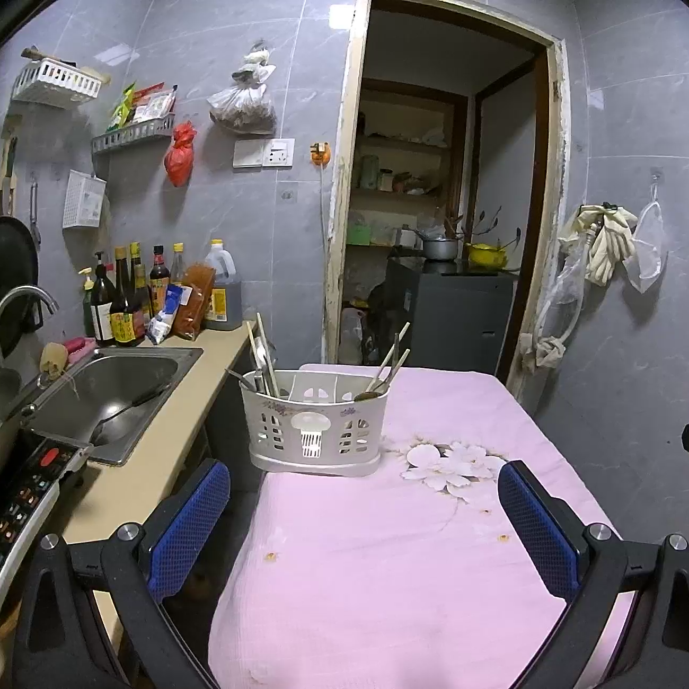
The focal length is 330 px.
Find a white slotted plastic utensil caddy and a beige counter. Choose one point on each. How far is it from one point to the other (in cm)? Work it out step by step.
White slotted plastic utensil caddy: at (315, 424), depth ≈ 38.7 cm
Beige counter: at (158, 456), depth ≈ 39.8 cm
Offset across the image ≈ 25.1 cm
Depth offset = 39.8 - 38.7 = 1.1 cm
Straight-line distance = sqrt(offset across the image^2 + depth offset^2) = sqrt(25.1^2 + 1.1^2) = 25.1 cm
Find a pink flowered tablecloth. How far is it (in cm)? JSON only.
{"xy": [396, 557], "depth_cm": 31.6}
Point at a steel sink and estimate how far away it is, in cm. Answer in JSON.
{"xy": [105, 398], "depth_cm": 65.2}
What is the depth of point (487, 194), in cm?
163.0
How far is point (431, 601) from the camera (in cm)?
26.4
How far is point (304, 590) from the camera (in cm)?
26.8
